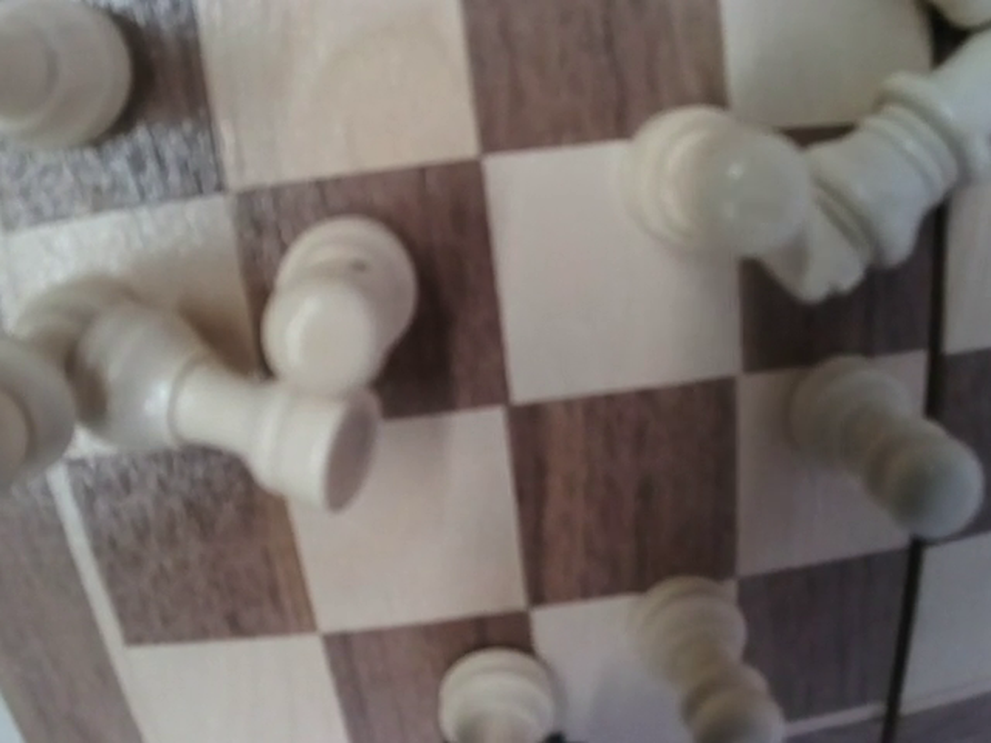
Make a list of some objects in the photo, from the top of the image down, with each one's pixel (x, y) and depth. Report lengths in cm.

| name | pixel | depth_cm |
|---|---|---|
| white chess pawn | [65, 75] | 7.1 |
| white chess pawn | [699, 178] | 6.7 |
| white chess rook | [819, 217] | 8.0 |
| white chess pawn | [344, 294] | 6.7 |
| white chess rook | [140, 378] | 7.8 |
| white chess pawn | [37, 407] | 6.8 |
| white chess pawn | [849, 414] | 9.0 |
| white chess pawn | [691, 633] | 9.8 |
| white chess pawn | [491, 695] | 10.2 |

